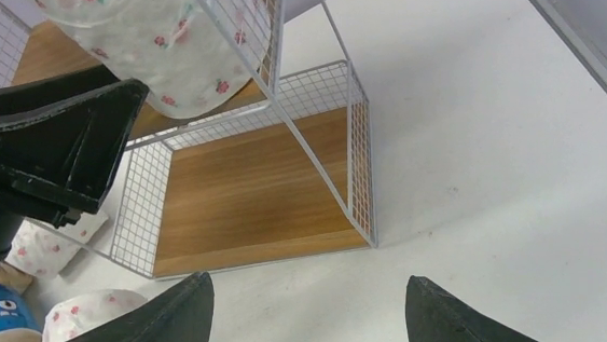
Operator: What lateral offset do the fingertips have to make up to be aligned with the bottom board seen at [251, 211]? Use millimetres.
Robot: 76 mm left.
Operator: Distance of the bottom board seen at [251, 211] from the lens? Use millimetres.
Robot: 574 mm.
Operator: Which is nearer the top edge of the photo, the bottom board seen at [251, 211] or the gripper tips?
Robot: The bottom board seen at [251, 211].
